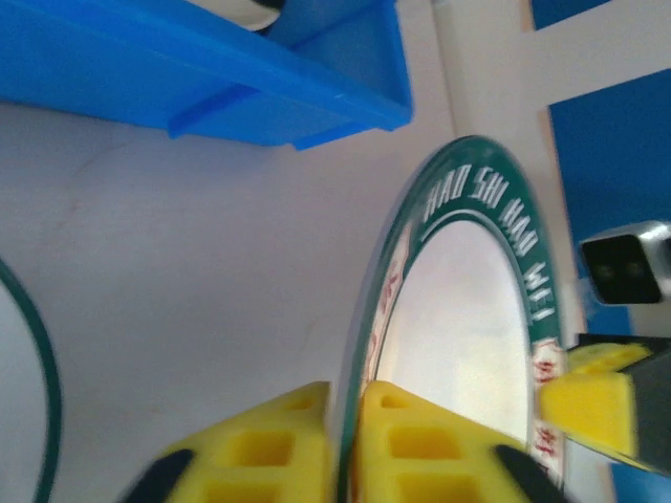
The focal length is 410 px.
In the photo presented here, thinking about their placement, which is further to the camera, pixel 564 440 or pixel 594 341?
pixel 594 341

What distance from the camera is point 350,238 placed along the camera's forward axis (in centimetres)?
34.4

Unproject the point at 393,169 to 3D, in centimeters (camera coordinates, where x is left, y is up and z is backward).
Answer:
(-6.0, 8.5, -43.1)

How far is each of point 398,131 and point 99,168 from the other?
0.337 metres

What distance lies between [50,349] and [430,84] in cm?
55.1

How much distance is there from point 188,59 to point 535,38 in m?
0.646

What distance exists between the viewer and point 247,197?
25.4 centimetres

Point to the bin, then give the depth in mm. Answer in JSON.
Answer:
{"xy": [209, 63], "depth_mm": 124}

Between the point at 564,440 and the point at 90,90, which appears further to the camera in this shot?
the point at 564,440

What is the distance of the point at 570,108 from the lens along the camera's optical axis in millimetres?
591

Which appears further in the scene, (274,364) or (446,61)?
(446,61)

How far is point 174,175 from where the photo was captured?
21.4 cm

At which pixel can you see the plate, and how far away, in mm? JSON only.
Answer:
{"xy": [472, 305], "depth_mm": 171}

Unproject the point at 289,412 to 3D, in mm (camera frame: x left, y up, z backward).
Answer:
(9, -30, -76)

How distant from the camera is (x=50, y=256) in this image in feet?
0.530

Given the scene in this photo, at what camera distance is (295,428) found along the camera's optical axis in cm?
7.1

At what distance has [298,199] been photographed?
0.964ft

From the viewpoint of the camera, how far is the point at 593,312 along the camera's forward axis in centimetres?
60.1

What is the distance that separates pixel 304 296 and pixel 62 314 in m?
0.151
